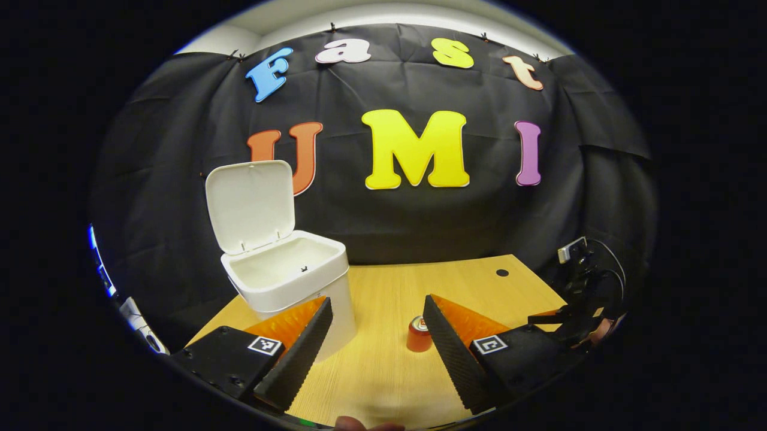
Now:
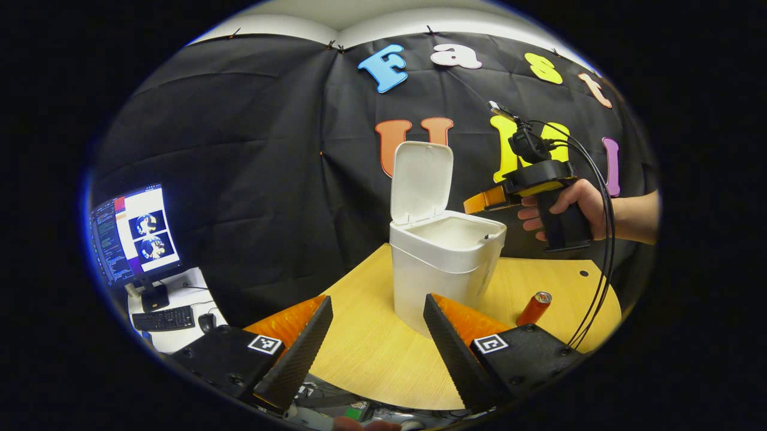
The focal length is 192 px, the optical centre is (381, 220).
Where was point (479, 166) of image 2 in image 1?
[348, 172]
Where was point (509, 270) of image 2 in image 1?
[403, 278]
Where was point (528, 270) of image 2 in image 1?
[424, 276]
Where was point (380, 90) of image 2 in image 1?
[257, 99]
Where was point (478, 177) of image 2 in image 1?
[347, 185]
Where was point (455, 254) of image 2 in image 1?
[257, 294]
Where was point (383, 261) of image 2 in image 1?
hidden
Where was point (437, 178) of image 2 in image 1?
[272, 198]
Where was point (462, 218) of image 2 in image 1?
[309, 239]
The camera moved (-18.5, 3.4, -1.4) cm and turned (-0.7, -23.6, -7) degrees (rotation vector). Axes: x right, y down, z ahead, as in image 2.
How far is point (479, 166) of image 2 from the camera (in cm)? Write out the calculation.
In image 1: (348, 172)
Lens distortion: too large to triangulate
Depth: about 59.2 cm
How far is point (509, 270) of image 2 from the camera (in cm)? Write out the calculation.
In image 1: (403, 278)
Lens distortion: too large to triangulate
Depth: about 57.0 cm
